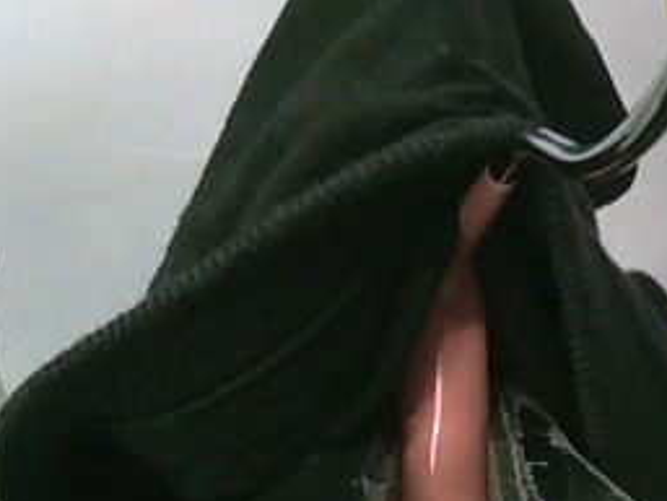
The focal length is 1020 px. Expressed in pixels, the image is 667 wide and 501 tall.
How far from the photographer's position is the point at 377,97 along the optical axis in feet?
0.442

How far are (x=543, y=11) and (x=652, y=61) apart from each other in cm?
90.6

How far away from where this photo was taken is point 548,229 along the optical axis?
0.400 ft

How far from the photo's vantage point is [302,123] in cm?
13.7

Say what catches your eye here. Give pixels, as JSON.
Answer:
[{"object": "pink hanger", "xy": [445, 403]}]

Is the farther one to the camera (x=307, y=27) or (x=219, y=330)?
(x=307, y=27)

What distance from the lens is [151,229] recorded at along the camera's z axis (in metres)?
0.883

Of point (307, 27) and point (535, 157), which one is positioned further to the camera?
point (307, 27)

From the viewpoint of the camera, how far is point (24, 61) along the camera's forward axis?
81.8cm

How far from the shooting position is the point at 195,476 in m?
0.122

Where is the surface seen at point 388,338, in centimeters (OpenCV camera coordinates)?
(0.7, 1.0, 12.1)

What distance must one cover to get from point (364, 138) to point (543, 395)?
1.54 inches

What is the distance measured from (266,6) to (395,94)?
76.2cm

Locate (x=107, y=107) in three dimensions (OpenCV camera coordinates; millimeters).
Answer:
(-180, -115, 845)

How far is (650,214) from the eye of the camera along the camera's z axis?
1.065 metres

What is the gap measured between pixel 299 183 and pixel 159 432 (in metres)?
0.034

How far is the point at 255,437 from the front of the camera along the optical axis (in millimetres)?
120

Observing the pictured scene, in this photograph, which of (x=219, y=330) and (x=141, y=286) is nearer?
(x=219, y=330)
